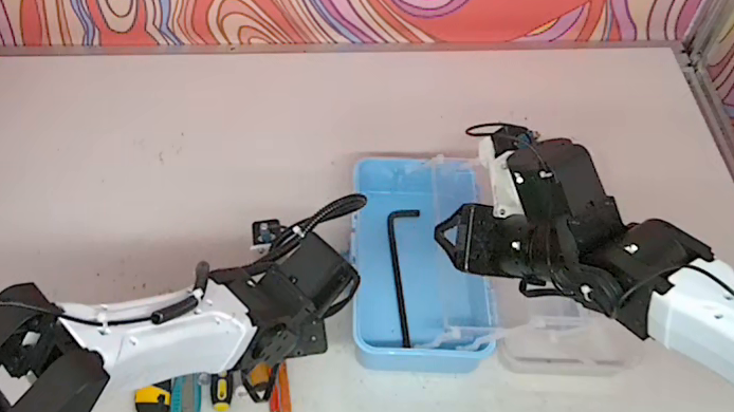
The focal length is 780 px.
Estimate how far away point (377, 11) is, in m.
1.239
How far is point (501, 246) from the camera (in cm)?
72.0
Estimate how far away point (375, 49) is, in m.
1.278
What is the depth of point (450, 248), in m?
0.787
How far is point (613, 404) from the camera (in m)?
0.884
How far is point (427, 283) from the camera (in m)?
0.969
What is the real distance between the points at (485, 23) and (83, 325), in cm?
92.4
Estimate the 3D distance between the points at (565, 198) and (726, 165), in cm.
61.7
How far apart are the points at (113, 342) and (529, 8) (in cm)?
94.0
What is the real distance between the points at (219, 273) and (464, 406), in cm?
38.2
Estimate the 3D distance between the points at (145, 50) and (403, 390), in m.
0.684
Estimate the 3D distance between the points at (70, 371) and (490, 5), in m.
0.950
